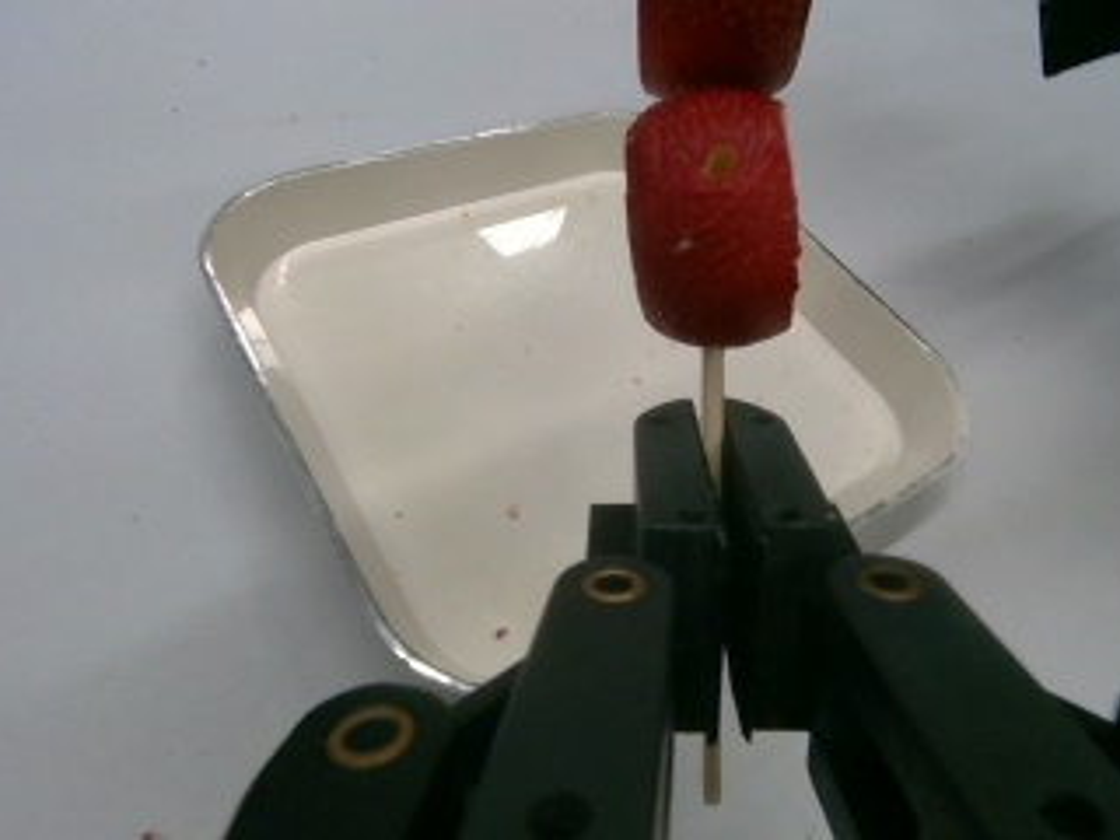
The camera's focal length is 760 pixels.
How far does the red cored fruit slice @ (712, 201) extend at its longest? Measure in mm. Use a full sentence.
In real life, the red cored fruit slice @ (712, 201) is about 27 mm long.
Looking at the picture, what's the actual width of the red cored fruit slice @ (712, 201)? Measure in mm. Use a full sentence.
The red cored fruit slice @ (712, 201) measures 18 mm across.
